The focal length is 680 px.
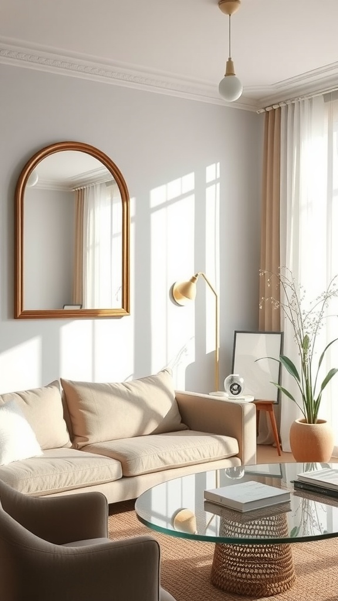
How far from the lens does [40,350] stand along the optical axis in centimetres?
452

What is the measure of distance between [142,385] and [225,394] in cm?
71

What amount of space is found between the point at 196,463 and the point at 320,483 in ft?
4.14

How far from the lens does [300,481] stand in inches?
120

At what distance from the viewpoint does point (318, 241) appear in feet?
17.0

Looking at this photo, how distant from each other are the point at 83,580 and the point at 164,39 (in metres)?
3.37

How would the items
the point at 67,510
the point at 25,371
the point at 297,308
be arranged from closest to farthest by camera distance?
the point at 67,510 → the point at 25,371 → the point at 297,308

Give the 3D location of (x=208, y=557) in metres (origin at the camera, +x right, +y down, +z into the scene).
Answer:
(0.19, 1.24, 3.28)

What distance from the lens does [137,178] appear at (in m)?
4.98

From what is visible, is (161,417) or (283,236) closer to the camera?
(161,417)

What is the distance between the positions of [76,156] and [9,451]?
6.92 feet

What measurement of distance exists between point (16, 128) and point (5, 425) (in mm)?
1952

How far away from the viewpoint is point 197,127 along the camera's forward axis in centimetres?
534

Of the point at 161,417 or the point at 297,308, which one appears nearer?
the point at 161,417

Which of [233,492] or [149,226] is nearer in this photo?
[233,492]

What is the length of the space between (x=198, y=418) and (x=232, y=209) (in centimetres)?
187

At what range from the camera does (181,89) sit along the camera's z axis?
5172 millimetres

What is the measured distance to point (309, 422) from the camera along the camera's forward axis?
15.5 feet

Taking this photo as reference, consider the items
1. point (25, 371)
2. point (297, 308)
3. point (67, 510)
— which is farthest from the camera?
point (297, 308)

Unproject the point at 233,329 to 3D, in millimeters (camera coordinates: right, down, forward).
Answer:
(537, 241, 5625)

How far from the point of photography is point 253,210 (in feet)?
18.8

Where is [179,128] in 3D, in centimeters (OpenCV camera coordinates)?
(8, -132, 522)

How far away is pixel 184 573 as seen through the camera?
308 cm
